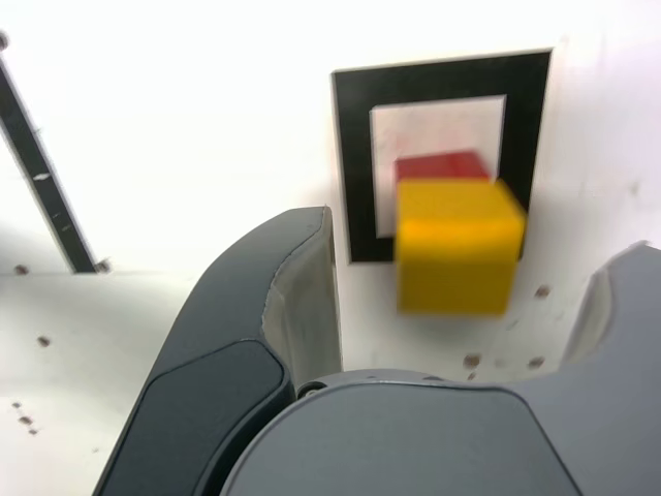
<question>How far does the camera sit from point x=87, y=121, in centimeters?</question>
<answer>Roughly 21.8 cm</answer>
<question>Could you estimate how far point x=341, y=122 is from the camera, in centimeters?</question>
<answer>Roughly 20.1 cm</answer>
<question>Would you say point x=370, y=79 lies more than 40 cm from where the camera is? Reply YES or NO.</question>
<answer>NO</answer>
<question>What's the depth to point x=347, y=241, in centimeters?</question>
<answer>Roughly 23.3 cm</answer>
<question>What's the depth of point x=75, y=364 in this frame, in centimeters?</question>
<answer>Roughly 32.1 cm</answer>
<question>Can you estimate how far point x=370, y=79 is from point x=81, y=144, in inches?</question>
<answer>Roughly 6.5 in</answer>
